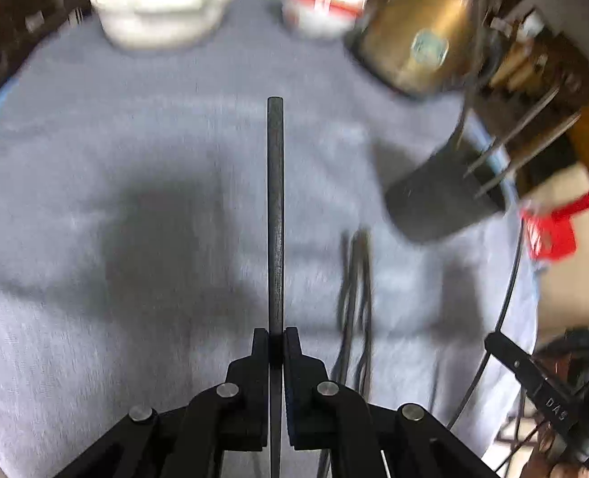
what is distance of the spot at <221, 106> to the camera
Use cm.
Around 24.4 cm

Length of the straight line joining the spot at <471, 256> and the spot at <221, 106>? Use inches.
Around 13.5 in

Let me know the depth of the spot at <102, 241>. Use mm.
Around 166 mm

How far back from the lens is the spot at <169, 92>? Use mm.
Around 230 mm

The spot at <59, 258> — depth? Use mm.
Around 148 mm

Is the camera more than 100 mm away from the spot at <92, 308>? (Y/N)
Y

